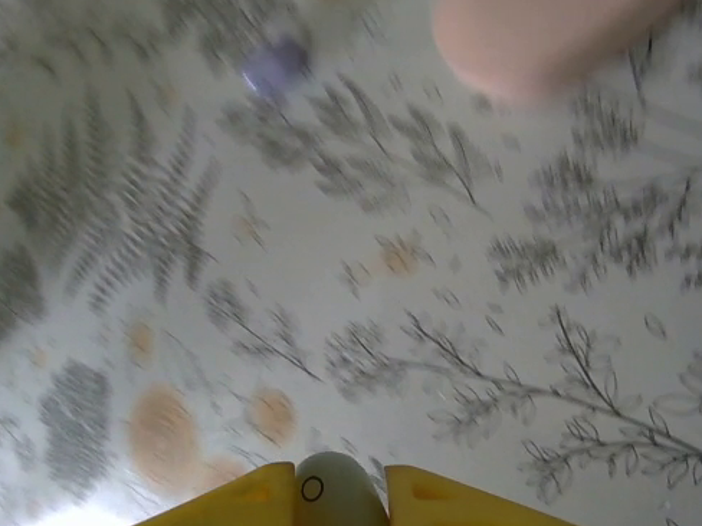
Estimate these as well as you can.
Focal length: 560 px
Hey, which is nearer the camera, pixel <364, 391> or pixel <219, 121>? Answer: Looks like pixel <364, 391>.
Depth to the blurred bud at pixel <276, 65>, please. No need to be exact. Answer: Approximately 184 mm.
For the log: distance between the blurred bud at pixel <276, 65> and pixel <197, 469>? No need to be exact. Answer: 146 mm
